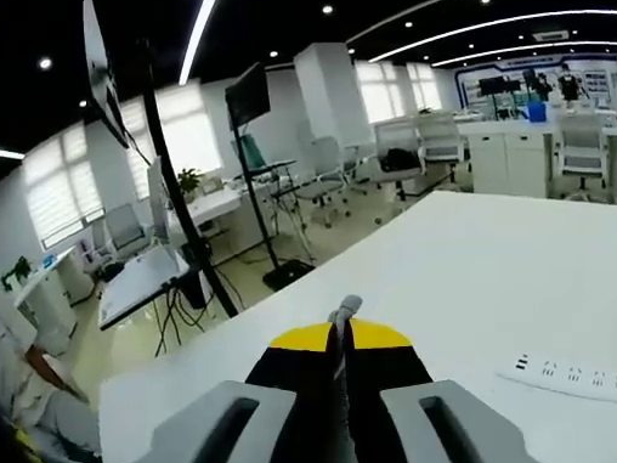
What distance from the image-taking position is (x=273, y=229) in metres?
3.14

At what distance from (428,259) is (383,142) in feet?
7.63

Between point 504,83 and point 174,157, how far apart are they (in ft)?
21.20

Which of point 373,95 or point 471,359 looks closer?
point 471,359

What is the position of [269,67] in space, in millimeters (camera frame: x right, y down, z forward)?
(-853, -3194, 4276)

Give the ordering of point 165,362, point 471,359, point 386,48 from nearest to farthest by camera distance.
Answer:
point 471,359
point 165,362
point 386,48

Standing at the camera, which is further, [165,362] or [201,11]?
[201,11]

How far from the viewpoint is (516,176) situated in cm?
174.5

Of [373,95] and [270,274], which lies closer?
[270,274]

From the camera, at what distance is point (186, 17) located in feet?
6.58

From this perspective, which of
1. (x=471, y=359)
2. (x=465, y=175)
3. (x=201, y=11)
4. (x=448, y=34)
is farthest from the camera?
(x=448, y=34)

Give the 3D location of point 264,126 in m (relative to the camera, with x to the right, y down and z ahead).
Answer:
(-0.848, -1.906, 4.417)

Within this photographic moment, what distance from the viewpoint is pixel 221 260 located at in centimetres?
291.0

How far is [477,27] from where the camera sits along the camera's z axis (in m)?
2.75

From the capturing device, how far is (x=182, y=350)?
0.44 metres

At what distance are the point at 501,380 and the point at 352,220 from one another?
2.67 meters

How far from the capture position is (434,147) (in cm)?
232.6

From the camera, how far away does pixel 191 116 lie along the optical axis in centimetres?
388.9

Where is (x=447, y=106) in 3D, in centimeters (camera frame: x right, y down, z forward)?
(343.0, -307.7, 514.4)

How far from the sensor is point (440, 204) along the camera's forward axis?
2.439ft

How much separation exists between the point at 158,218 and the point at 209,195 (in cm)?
222.6

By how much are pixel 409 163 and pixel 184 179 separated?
8.023 feet

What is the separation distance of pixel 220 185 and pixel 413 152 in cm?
209.1
